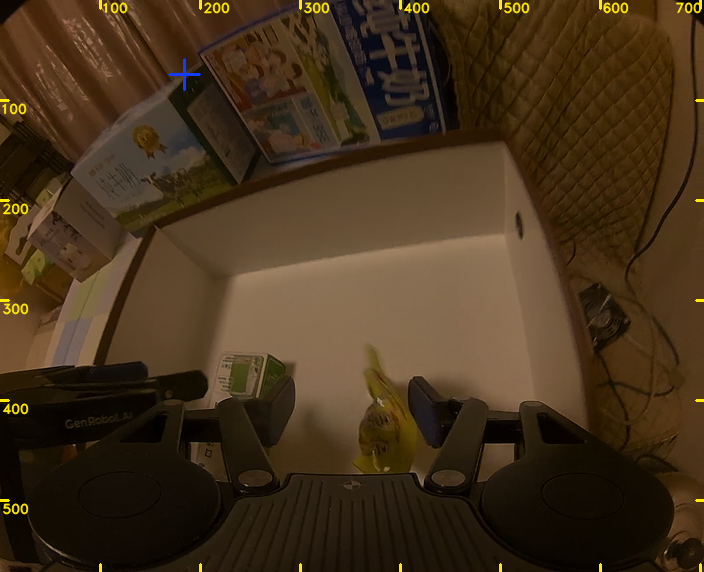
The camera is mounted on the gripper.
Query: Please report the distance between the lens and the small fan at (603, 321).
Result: 46.2 cm
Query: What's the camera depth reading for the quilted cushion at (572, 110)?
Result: 33.6 cm
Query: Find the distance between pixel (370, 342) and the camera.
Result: 27.8 cm
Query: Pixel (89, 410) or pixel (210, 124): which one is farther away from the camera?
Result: pixel (210, 124)
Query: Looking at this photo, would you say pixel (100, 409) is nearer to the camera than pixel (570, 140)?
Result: yes
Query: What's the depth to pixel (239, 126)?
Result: 45.0 cm
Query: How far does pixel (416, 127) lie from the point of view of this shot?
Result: 36.7 cm
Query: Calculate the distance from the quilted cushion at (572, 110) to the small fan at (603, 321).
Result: 36.1 cm
